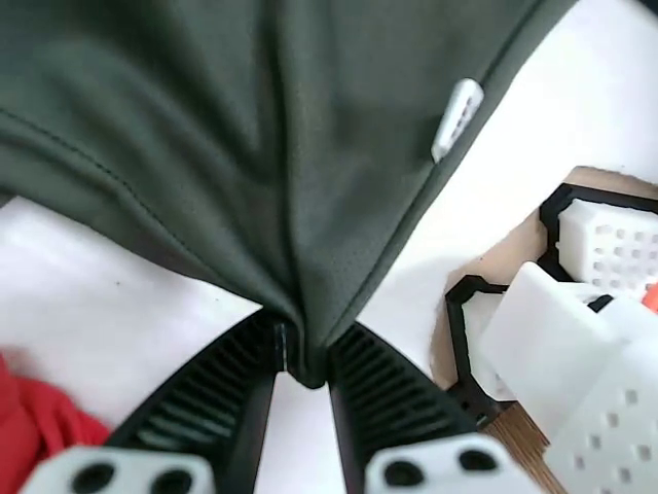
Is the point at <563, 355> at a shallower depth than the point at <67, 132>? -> No
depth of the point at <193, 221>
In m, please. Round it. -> 0.14 m
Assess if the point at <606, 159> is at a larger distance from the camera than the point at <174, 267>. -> Yes
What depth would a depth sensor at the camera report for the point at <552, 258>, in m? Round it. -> 0.21 m
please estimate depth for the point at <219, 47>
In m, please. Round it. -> 0.12 m
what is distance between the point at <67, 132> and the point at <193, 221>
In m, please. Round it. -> 0.04 m
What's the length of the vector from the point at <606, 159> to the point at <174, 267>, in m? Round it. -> 0.18 m
